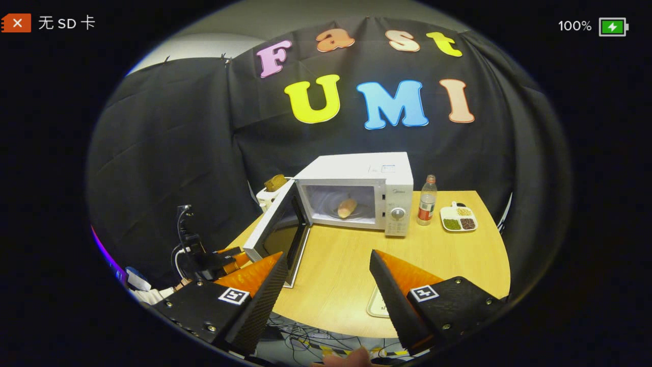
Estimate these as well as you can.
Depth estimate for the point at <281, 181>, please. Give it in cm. Estimated at 74.7 cm.
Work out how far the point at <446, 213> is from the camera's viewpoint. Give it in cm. 52.3 cm from the camera.
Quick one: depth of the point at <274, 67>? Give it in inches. It's roughly 28.4 in from the lens.
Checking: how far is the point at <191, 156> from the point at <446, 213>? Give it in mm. Looks like 1474 mm.
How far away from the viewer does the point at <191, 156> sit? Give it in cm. Somewhere near 80.4 cm.
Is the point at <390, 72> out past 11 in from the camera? yes
